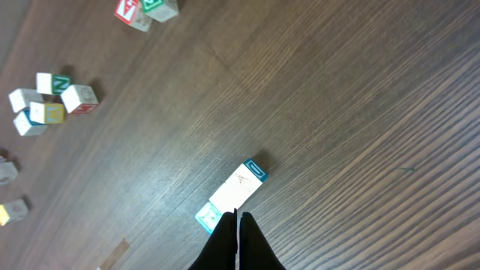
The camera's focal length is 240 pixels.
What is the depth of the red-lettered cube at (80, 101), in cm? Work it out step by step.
True size ≈ 4.4 cm
Edges: (73, 84), (85, 113)
Apparent size = √((85 − 73)² + (113 − 84)²) = 31 px
Depth = focal length × true size / apparent size = 240 × 4.4 / 31 = 34.1 cm
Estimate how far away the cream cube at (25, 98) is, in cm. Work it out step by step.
True size ≈ 3.0 cm
Edges: (21, 89), (29, 106)
Apparent size = √((29 − 21)² + (106 − 89)²) = 19 px
Depth = focal length × true size / apparent size = 240 × 3.0 / 19 = 37.9 cm
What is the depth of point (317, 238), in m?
0.264
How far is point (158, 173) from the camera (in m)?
0.331
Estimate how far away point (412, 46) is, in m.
0.220
